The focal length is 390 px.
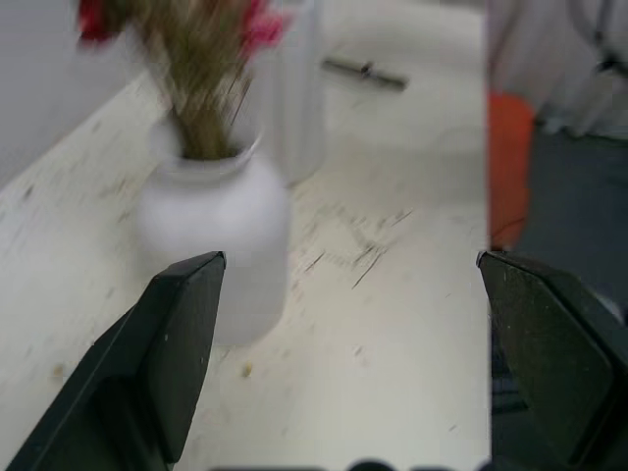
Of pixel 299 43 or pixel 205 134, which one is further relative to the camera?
pixel 299 43

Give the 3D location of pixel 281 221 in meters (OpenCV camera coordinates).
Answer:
(-0.016, -0.008, 0.187)

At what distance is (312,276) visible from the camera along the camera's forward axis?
0.285 meters

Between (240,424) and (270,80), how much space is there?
0.223 meters

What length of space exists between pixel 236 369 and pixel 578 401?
0.202 m

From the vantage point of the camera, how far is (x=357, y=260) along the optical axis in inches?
11.72

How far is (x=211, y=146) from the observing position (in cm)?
16.3

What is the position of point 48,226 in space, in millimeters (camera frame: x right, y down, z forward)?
(-202, -8, 293)

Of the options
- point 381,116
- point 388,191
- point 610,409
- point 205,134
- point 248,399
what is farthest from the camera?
point 381,116

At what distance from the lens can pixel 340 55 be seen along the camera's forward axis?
501 millimetres

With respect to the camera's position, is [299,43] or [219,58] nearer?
[219,58]

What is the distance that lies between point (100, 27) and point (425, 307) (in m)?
0.244

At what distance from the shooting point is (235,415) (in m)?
0.221

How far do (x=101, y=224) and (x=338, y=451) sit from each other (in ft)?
0.773

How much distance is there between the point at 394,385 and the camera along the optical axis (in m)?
0.240

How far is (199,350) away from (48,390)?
0.200 metres

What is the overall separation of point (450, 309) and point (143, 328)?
24.9 cm

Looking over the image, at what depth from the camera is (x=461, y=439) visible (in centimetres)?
22.4

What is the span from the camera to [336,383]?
0.238 meters

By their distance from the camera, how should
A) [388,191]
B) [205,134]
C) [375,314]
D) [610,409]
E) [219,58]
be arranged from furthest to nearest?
[388,191] > [375,314] > [205,134] > [219,58] > [610,409]

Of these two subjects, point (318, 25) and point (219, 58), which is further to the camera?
point (318, 25)

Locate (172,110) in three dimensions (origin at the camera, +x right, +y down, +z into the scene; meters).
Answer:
(-0.055, -0.049, 0.149)

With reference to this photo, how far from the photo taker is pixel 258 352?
0.806 ft
